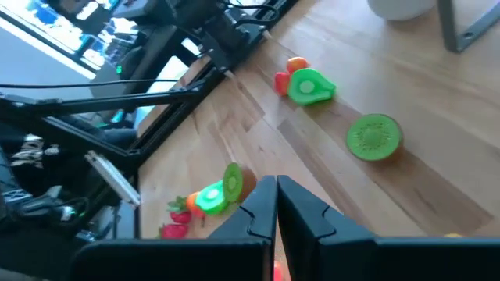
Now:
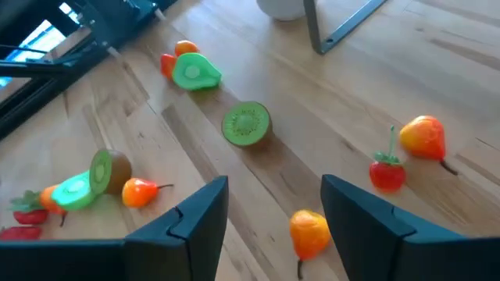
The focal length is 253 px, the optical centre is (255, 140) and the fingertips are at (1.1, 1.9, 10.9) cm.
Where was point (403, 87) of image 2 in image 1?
out of view
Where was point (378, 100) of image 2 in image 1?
out of view
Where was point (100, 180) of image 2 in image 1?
[232, 190]
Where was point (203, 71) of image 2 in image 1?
[317, 85]
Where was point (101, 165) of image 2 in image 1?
[232, 177]
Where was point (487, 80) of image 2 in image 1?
out of view
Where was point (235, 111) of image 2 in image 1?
[359, 124]
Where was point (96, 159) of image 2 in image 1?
[228, 172]
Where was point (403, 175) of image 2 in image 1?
out of view
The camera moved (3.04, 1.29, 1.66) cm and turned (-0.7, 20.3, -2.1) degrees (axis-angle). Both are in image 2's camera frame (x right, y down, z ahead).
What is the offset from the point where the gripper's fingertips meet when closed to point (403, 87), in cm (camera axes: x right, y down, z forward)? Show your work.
In image 1: out of view, so can't triangulate
Depth by eye ≈ 24.0 cm
Right of the camera ≈ 14.2 cm
Down from the camera ≈ -5.1 cm
Offset = (right, down, depth) - fingertips = (14.2, -5.1, 24.0) - (1.1, 1.9, 10.9) = (13.1, -7.0, 13.1) cm
Between the fingers? no
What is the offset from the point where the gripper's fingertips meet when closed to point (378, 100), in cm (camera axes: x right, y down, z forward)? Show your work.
In image 1: out of view, so can't triangulate
Depth by eye ≈ 24.3 cm
Right of the camera = (x - centre x) * depth / focal length = (378 - 255) * 24.3 / 253 = 11.8 cm
Down from the camera = (y - centre y) * depth / focal length = (100 - 140) * 24.3 / 253 = -3.8 cm
Offset = (right, down, depth) - fingertips = (11.8, -3.8, 24.3) - (1.1, 1.9, 10.9) = (10.7, -5.7, 13.4) cm
Between the fingers? no
